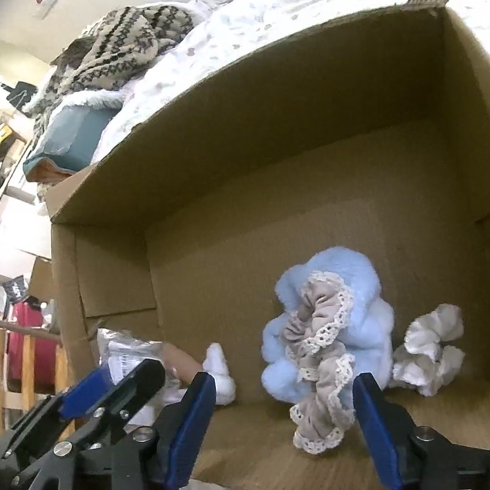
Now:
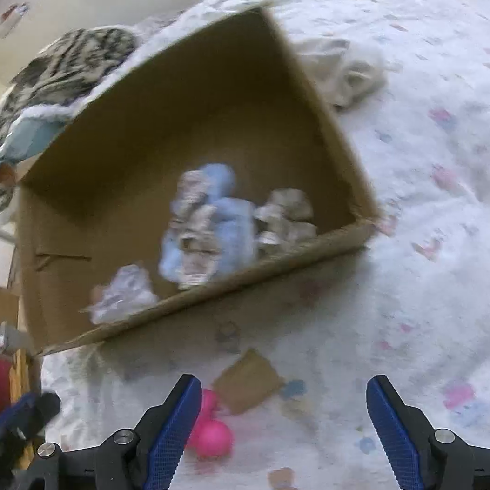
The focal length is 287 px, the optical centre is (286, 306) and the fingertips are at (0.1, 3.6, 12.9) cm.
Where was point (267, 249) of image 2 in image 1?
[408, 390]
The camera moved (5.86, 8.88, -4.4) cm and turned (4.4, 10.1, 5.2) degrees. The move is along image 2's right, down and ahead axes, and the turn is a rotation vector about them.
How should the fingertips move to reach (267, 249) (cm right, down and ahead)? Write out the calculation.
Match in image 1: (408, 390)
Lens distortion: large, but it mostly cancels out here
Without the rotation = (408, 390) rotated by (-4.4, -10.1, -5.2) degrees = (362, 400)
Disparity in y = 400 - 249 = 151 px
Pixels from centre = 400 - 306 = 94 px
Depth = (focal length * move down - pixels from centre * move ahead) / disparity = (287 * 8.88 - 94 * (-4.4)) / 151 = (2548.56 - (-413.6)) / 151 = 2962.16 / 151 = 19.6 cm
Right of the camera = (x - centre x) * depth / focal length = (267 - 286) * 19.6 / 287 = -1.3 cm
Down from the camera = (y - centre y) * depth / focal length = (249 - 306) * 19.6 / 287 = -3.9 cm
Offset = (right, down, depth) - fingertips = (-1.3, -3.9, 19.6) - (0.1, 3.6, 12.9) = (-1.4, -7.5, 6.7) cm
Between the fingers? no
